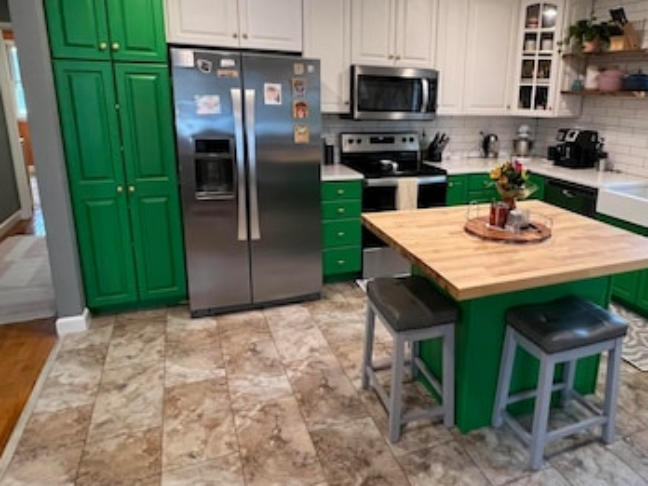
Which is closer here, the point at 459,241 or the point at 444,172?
the point at 459,241

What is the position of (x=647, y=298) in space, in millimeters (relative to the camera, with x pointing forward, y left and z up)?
(2994, -2206, -381)

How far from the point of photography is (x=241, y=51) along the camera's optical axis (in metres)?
3.46

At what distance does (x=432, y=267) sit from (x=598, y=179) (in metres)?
2.44

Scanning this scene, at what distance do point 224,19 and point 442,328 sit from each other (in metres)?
2.54

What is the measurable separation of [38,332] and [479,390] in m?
2.77

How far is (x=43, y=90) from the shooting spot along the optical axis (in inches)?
116

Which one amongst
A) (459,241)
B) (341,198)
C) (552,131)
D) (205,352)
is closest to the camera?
(459,241)

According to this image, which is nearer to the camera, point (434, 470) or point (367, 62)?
point (434, 470)

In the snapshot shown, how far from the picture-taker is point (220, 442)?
233 centimetres

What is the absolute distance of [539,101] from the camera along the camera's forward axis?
4.01m

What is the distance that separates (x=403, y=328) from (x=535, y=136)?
344cm

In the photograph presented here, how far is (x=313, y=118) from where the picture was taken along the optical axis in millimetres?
3298

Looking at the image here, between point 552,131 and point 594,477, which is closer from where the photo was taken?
point 594,477

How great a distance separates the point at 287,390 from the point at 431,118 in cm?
244

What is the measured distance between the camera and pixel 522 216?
215 cm

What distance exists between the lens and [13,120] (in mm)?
5782

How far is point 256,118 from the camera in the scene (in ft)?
10.5

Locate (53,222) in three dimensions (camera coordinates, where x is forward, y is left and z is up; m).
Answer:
(3.16, 1.53, 0.14)

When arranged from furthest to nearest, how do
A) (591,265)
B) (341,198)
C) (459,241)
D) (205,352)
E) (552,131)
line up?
(552,131)
(341,198)
(205,352)
(459,241)
(591,265)

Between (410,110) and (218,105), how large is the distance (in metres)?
1.53

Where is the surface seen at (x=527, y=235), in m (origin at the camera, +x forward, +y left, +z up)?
(2.07, -0.94, 0.04)

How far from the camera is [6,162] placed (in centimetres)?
579
